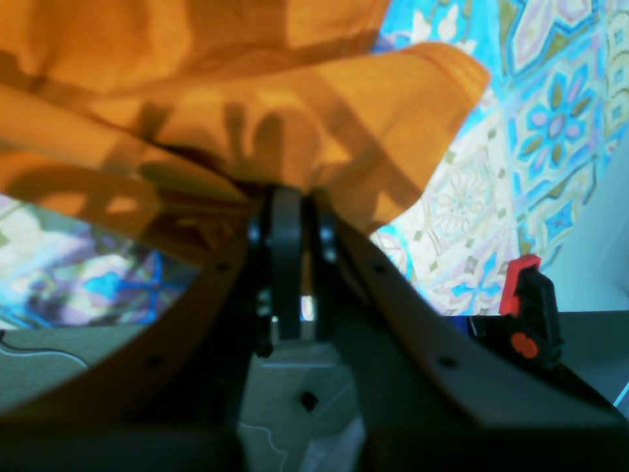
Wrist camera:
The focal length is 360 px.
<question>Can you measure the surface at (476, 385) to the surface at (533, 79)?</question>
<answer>240 mm</answer>
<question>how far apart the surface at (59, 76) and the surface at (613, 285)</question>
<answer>537 mm</answer>
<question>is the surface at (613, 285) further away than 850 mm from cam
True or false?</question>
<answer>false</answer>
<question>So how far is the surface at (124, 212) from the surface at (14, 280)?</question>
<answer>59 mm</answer>
